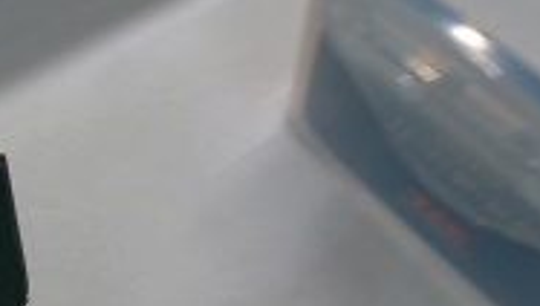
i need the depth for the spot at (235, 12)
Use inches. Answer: Depth: 8.5 in.
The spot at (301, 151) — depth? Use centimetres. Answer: I'd estimate 18.5 cm.
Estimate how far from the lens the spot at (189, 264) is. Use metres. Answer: 0.159 m.
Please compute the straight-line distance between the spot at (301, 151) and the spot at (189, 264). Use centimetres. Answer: About 4.9 cm apart.
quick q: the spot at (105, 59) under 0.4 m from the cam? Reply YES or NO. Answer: YES
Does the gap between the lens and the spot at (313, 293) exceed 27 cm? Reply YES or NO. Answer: NO
